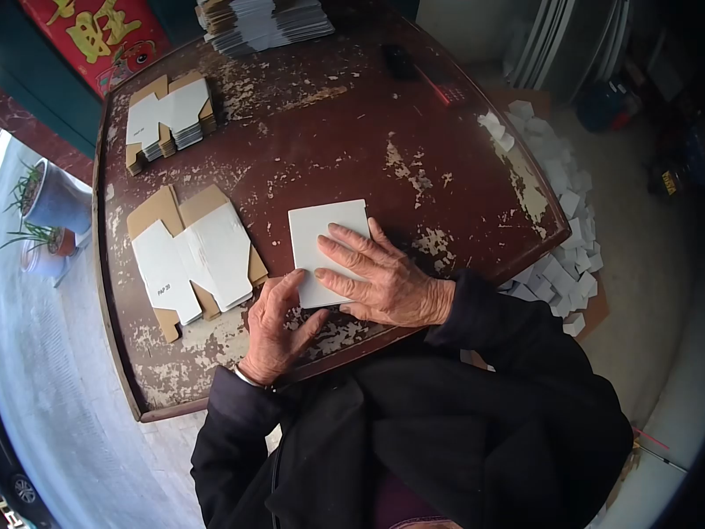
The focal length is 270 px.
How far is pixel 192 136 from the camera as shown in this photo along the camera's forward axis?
0.397 meters

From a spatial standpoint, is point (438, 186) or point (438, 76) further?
point (438, 76)

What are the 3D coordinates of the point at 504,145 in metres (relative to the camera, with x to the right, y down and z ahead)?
(0.310, -0.233, 0.445)

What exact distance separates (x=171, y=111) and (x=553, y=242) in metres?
0.771

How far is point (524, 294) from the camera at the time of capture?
3.225ft

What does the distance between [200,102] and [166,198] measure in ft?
0.647

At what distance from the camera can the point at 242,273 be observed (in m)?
0.361

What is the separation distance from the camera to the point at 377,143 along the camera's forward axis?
42.6 centimetres

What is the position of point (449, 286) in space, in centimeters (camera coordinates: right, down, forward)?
(11.3, 2.6, 30.3)

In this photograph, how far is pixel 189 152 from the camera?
409 mm

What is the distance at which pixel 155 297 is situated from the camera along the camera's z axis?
1.137ft

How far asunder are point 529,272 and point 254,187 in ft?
3.537

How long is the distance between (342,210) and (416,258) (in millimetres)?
144

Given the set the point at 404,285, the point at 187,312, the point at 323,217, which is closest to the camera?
the point at 404,285

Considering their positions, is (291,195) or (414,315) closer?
(414,315)

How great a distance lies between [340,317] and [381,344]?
68 millimetres

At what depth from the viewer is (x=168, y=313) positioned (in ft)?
1.139

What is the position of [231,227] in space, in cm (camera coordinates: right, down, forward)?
(-17.9, -5.6, 37.5)

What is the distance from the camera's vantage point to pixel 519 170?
17.21 inches

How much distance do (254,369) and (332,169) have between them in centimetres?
31.3

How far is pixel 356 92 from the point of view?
45.0 cm

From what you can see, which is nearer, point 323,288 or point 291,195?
point 323,288

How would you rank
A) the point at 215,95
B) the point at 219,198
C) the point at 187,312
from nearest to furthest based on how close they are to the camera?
the point at 187,312 < the point at 219,198 < the point at 215,95
